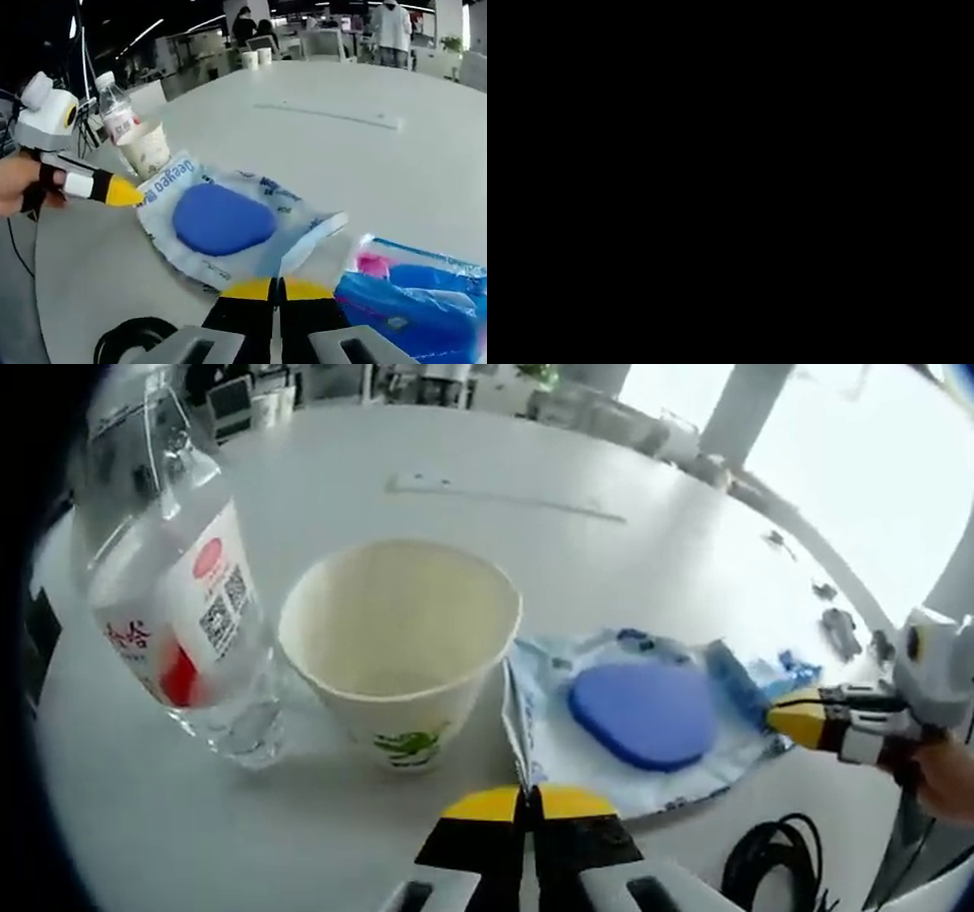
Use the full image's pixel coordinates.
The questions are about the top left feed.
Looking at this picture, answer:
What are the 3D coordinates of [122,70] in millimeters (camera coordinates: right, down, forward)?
(-3019, -2617, 3963)

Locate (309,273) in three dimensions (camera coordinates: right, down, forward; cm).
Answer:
(4.8, 6.9, 14.3)

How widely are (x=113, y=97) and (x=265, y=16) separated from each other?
551.6cm

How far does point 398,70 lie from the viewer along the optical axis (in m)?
0.561

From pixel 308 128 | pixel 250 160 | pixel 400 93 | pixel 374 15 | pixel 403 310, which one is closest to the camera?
pixel 403 310

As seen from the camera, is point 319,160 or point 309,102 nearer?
point 319,160

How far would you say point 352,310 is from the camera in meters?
0.096

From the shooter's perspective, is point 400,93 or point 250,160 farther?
point 400,93

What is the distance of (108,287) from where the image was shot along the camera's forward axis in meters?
0.171

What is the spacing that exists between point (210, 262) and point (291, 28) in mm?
3809

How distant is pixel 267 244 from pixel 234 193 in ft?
0.239

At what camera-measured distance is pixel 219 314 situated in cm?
7.2

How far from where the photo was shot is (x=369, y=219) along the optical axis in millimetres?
161

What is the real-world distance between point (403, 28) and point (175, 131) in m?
2.643

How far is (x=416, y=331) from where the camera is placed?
0.072 m

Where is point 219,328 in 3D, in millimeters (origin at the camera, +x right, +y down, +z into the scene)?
(-11, 53, 63)

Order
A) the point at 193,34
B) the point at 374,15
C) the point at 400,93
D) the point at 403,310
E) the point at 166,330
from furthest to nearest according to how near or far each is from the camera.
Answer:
1. the point at 193,34
2. the point at 374,15
3. the point at 400,93
4. the point at 166,330
5. the point at 403,310

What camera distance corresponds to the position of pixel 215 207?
0.683 ft

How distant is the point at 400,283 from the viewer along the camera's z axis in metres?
0.106

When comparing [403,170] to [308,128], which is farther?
[308,128]

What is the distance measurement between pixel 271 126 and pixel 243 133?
1.92 inches

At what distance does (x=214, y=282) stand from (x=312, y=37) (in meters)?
2.490

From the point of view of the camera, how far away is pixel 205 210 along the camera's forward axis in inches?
8.19
